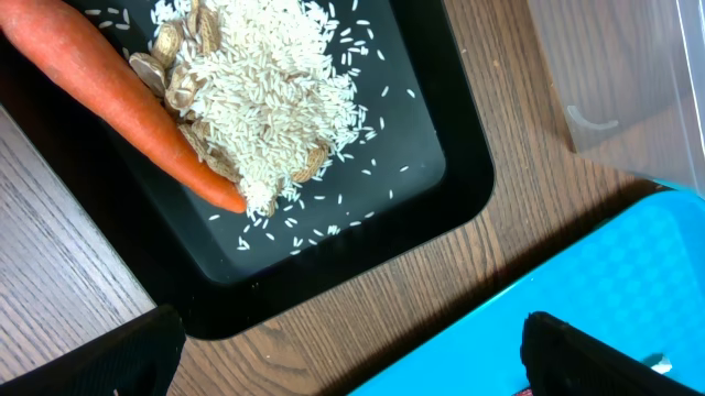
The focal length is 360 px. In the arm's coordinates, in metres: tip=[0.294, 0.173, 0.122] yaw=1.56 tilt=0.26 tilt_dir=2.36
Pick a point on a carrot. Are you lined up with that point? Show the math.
Carrot: at (47, 29)
Where the gripper would land: (315, 198)
Offset right in the picture: about -0.110 m
Offset up in the picture: about 0.085 m
Picture right, in the arm's axes = (cos(yaw), sin(yaw)) = (cos(1.56), sin(1.56)) = (0.011, 1.000)
Picture up, in the arm's axes = (-sin(yaw), cos(yaw)) = (-1.000, 0.011)
Move = offset right * picture right + offset up * picture up = -0.110 * (0.011, 1.000) + 0.085 * (-1.000, 0.011) = (-0.086, -0.109) m
New position = tip + move = (0.294, 0.173) + (-0.086, -0.109) = (0.208, 0.064) m
Length of the move = sqrt((-0.086)^2 + (-0.109)^2) = 0.139 m
Lined up (within 0.02 m)? 0.139 >= 0.02, so no
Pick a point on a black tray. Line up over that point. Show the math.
Black tray: at (228, 286)
Where the gripper would land: (315, 198)
Offset right in the picture: about -0.054 m
Offset up in the picture: about -0.055 m
Picture right, in the arm's axes = (cos(yaw), sin(yaw)) = (cos(1.56), sin(1.56)) = (0.011, 1.000)
Picture up, in the arm's axes = (-sin(yaw), cos(yaw)) = (-1.000, 0.011)
Move = offset right * picture right + offset up * picture up = -0.054 * (0.011, 1.000) + (-0.055) * (-1.000, 0.011) = (0.054, -0.055) m
New position = tip + move = (0.294, 0.173) + (0.054, -0.055) = (0.348, 0.118) m
Length of the move = sqrt(0.054^2 + (-0.055)^2) = 0.077 m
Already lined up (within 0.02 m)? 0.077 >= 0.02, so no
